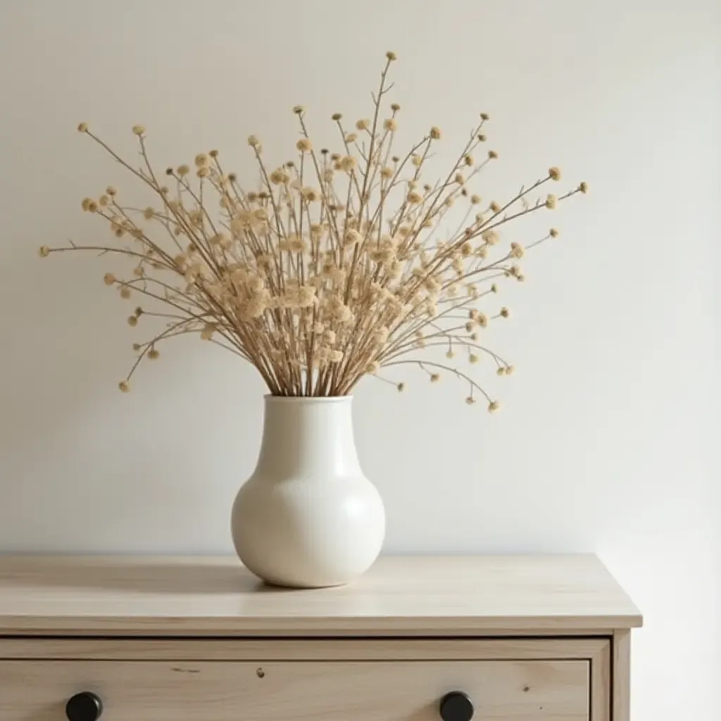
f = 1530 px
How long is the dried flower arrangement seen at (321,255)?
Around 65 centimeters, longest side.

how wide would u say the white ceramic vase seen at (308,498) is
Probably around 18 centimeters.

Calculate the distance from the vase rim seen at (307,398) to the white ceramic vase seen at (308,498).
12 centimeters or so.

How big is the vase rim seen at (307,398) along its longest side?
It measures roughly 11 centimeters.

